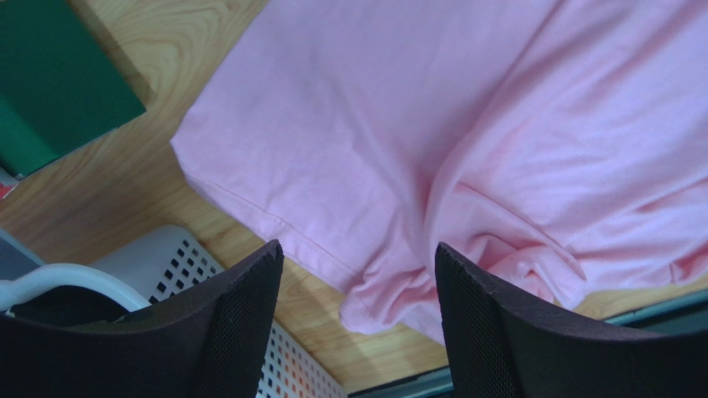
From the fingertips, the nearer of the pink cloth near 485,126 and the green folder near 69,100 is the pink cloth.
